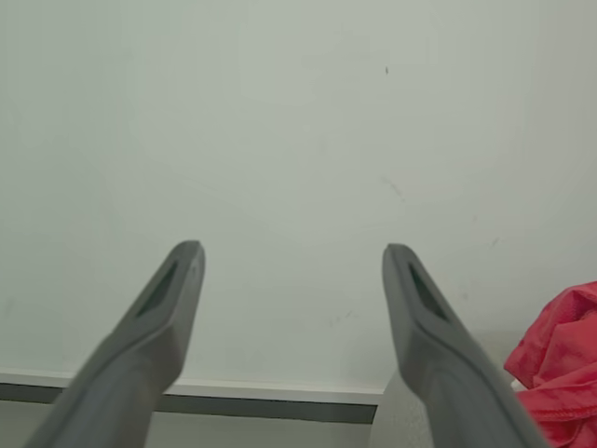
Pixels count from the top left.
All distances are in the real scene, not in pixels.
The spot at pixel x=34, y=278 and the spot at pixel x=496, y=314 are 0.748 metres apart.
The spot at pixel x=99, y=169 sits 0.676 metres from the camera.
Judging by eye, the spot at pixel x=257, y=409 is 0.799 metres from the camera.
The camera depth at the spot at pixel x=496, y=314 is 0.718 metres.
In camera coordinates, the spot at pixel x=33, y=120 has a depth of 0.659 metres.
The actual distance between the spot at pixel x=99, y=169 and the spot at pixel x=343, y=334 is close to 0.458 metres.
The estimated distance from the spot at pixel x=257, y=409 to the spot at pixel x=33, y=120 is 0.587 metres.
